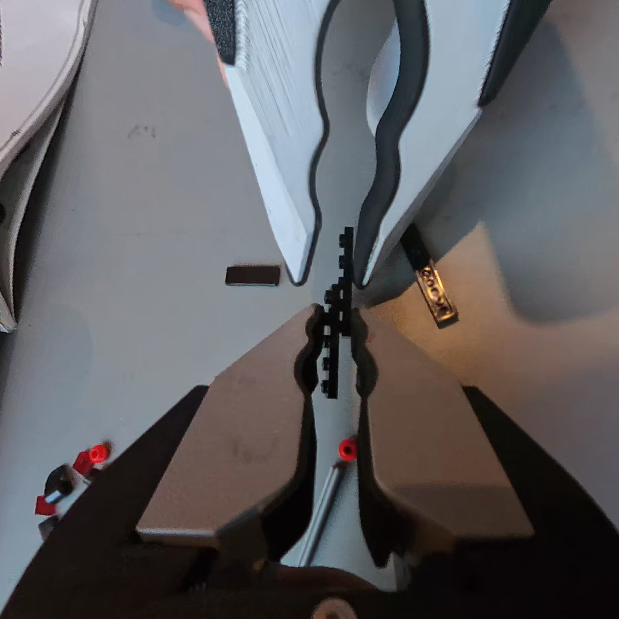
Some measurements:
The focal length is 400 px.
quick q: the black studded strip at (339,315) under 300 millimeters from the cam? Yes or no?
yes
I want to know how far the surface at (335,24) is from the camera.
195 millimeters
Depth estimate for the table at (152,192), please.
208 millimeters
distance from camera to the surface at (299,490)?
69 millimeters
